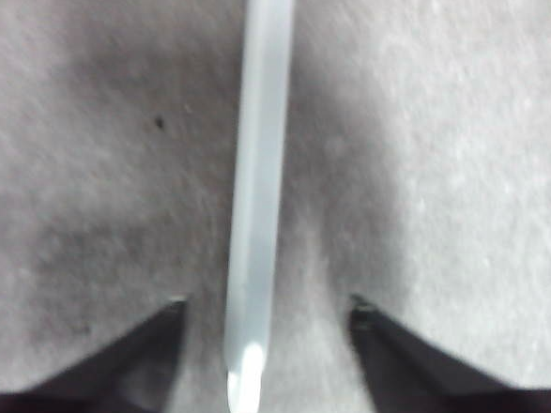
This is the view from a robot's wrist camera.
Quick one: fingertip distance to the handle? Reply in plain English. That's about 38 mm.
